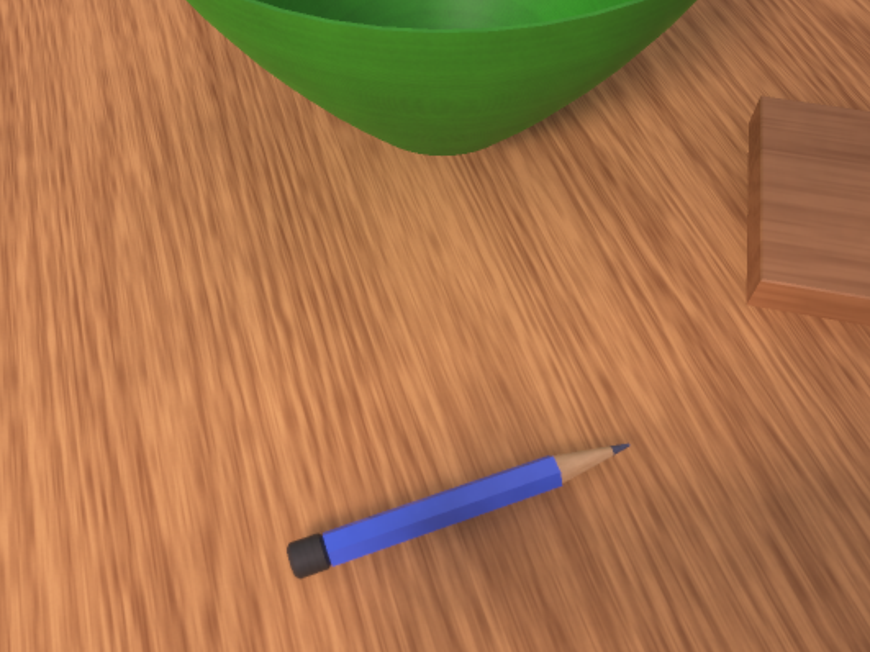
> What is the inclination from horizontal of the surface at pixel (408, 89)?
~62 deg
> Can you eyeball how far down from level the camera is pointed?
~55 deg
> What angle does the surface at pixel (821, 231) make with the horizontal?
~0 deg
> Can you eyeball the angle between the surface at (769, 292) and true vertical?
~0 deg
